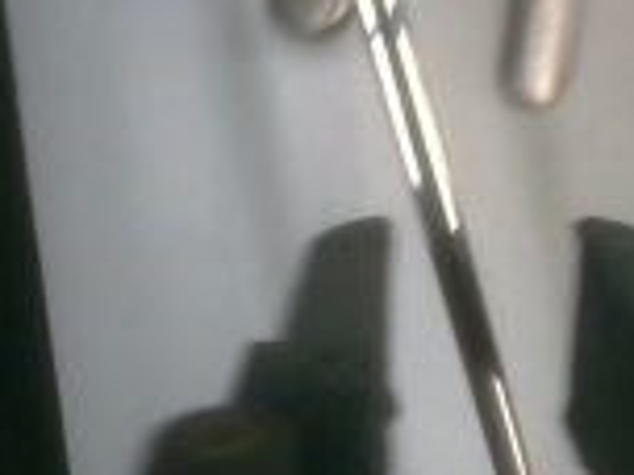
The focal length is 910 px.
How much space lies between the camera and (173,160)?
174mm

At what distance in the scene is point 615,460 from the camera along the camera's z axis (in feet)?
0.29

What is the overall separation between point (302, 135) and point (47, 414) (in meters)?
0.07

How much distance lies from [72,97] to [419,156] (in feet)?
0.21

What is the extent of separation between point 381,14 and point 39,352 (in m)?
0.09

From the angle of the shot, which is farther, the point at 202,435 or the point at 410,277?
the point at 410,277

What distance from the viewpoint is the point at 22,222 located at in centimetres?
18.4

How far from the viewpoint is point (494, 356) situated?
0.570 ft

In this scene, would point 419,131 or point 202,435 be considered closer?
point 202,435

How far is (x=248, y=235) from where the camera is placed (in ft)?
0.57

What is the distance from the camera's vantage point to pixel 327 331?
82mm

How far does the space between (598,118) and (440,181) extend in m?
0.03

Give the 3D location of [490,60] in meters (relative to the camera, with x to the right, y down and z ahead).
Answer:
(0.034, -0.034, 0.173)

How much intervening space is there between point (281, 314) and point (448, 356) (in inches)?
1.30

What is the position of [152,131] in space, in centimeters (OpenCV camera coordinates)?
(-3.0, -2.0, 17.4)

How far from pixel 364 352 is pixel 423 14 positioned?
109 millimetres

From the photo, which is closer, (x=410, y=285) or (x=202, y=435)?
(x=202, y=435)

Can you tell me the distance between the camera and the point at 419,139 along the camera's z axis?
0.17 metres

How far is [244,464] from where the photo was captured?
0.222 feet

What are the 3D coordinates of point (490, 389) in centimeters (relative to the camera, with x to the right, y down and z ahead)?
(3.4, 3.0, 17.4)

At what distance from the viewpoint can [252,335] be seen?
0.572 ft
